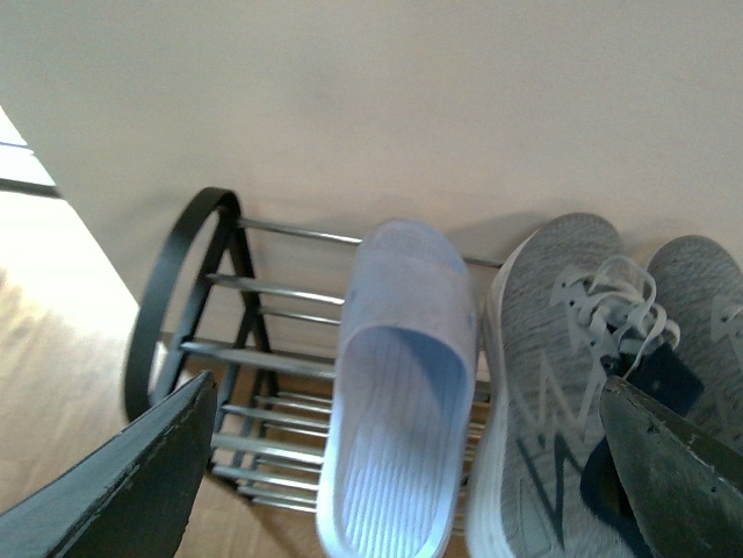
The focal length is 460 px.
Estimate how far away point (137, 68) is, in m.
0.326
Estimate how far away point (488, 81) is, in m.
0.297
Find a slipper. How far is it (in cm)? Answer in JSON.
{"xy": [401, 384], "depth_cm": 31.3}
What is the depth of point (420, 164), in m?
0.359
